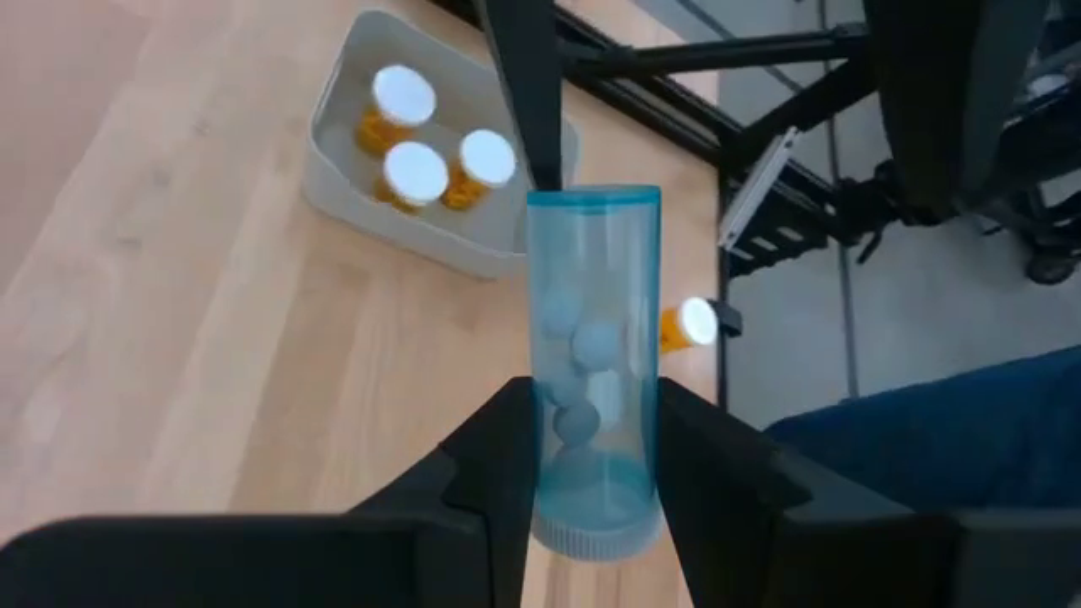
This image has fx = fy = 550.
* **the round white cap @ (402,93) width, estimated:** 5 cm.
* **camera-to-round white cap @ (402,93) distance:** 39 cm.
